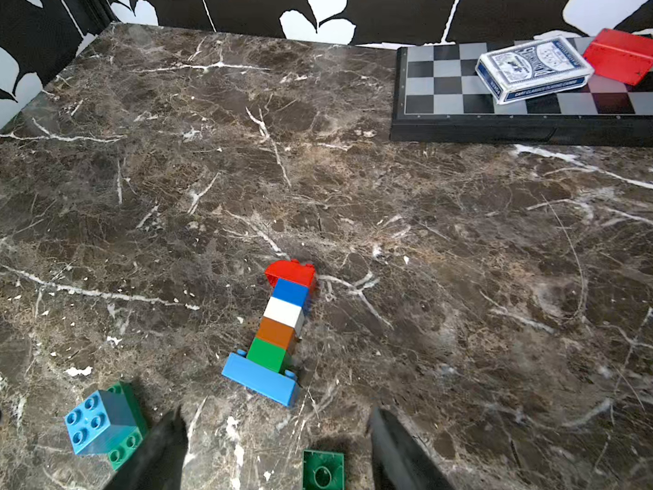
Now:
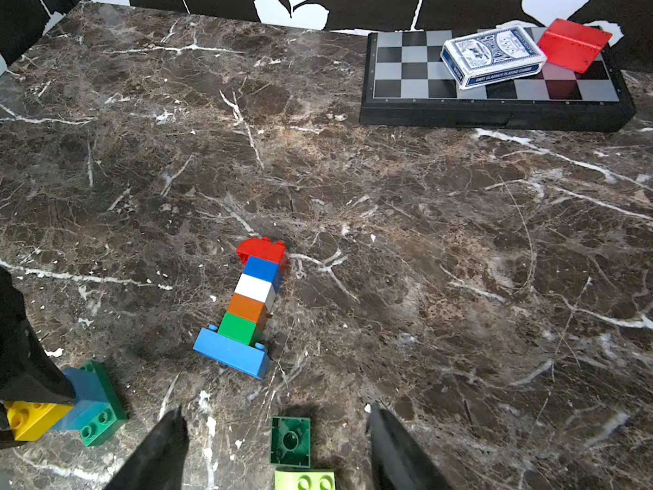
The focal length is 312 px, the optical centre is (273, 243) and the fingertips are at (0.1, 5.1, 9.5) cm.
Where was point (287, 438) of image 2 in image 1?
[319, 473]
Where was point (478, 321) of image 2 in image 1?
[524, 353]
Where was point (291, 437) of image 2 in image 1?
[323, 473]
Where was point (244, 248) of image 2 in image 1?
[273, 270]
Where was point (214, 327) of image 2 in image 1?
[242, 352]
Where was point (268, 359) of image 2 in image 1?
[298, 386]
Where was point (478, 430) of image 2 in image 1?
[528, 475]
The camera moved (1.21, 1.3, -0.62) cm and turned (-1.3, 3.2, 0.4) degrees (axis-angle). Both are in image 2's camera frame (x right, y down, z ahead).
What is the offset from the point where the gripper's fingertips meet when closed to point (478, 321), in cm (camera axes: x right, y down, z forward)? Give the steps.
In image 1: (524, 353)
Lens distortion: small, but non-square pixels can throw off triangulation
Depth by eye ≈ 28.7 cm
Right of the camera ≈ 18.9 cm
Down from the camera ≈ 6.7 cm
Offset = (right, down, depth) - fingertips = (18.9, 6.7, 28.7) - (0.1, 5.1, 9.5) = (18.8, 1.6, 19.2) cm
Between the fingers? no
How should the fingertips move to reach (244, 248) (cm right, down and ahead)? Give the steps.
In image 1: (273, 270)
Lens distortion: small, but non-square pixels can throw off triangulation
Depth by eye ≈ 31.9 cm
Right of the camera = (x - centre x) · depth / focal length = (244 - 273) · 31.9 / 312 = -3.0 cm
Down from the camera = (y - centre y) · depth / focal length = (248 - 243) · 31.9 / 312 = 0.5 cm
Offset = (right, down, depth) - fingertips = (-3.0, 0.5, 31.9) - (0.1, 5.1, 9.5) = (-3.1, -4.6, 22.4) cm
Between the fingers? no
